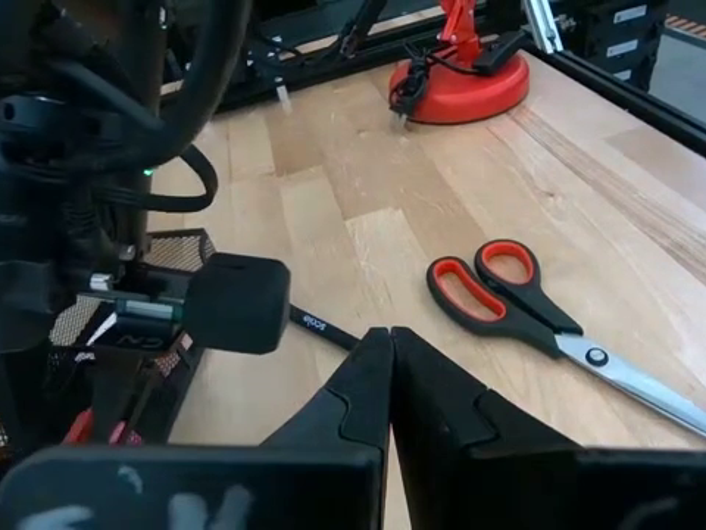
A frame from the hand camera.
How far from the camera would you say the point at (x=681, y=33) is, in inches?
93.7in
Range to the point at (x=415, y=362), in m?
0.086m
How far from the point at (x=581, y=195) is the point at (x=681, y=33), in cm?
272.2cm
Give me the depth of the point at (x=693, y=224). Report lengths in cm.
31.7cm
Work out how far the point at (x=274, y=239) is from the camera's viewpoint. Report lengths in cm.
39.4cm
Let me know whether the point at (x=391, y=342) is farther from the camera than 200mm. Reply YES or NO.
NO
